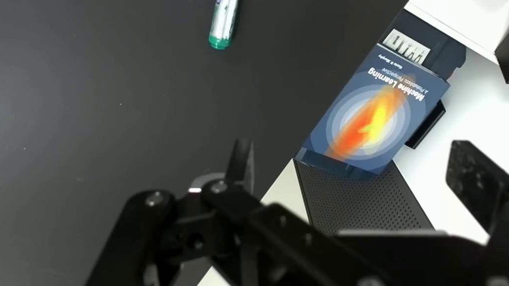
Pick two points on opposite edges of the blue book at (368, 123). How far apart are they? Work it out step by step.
Real size: about 28.3 cm
Endpoints: (333, 172), (414, 62)
Size in pixels = sqrt((414 - 333)^2 + (172 - 62)^2) = 137 px
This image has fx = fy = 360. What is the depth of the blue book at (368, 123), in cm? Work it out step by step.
Distance = focal length * real size / size in pixels = 360 * 28.3 / 137 = 74.4 cm
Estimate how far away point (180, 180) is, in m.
0.42
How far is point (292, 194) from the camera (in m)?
1.17
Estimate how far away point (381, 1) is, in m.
0.34
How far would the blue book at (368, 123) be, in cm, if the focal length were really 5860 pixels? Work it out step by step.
Distance = focal length * real size / size in pixels = 5860 * 28.3 / 137 = 1210.5 cm
